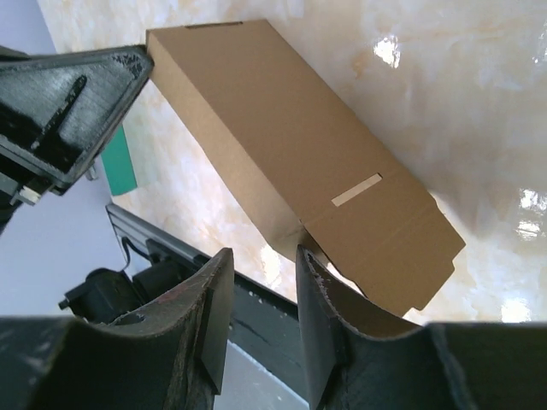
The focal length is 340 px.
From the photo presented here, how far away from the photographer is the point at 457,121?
0.16 m

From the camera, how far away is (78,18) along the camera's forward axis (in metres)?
0.44

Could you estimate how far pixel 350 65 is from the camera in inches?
7.34

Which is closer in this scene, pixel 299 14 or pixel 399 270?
pixel 399 270

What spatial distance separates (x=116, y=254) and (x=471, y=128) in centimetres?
76.9

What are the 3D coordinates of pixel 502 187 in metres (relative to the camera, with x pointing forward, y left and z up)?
(0.155, -0.107, 0.010)

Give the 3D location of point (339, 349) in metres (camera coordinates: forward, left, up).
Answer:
(0.061, -0.012, -0.026)

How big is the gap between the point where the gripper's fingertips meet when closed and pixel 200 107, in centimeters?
7.7

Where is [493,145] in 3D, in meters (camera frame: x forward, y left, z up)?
(0.151, -0.100, 0.028)

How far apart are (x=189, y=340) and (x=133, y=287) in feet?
1.46

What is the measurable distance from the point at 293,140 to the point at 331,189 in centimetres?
3.1

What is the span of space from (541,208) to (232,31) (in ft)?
0.60

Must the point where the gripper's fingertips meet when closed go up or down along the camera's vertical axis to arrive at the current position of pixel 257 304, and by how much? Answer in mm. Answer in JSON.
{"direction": "down", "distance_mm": 89}

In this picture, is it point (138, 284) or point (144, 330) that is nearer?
point (144, 330)

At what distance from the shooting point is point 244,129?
0.514ft

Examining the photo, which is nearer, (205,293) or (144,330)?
(144,330)

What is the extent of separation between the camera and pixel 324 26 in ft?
0.62

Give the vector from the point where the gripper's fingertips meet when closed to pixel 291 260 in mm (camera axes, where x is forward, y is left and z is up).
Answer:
(5, -12, -4)

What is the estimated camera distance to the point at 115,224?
71.7cm

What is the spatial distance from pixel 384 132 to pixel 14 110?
0.656 feet

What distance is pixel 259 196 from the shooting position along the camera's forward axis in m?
0.15

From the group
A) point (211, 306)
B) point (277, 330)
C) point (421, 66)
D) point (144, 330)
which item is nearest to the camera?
point (144, 330)

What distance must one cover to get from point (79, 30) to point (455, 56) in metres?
0.49

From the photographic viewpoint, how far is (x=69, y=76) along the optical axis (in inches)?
6.80

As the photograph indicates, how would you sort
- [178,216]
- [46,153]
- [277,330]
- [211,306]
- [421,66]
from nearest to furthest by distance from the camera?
1. [211,306]
2. [421,66]
3. [46,153]
4. [277,330]
5. [178,216]

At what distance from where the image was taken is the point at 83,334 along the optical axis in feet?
0.11

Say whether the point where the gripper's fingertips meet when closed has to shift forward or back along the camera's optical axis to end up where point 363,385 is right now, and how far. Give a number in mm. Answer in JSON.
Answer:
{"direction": "back", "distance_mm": 93}
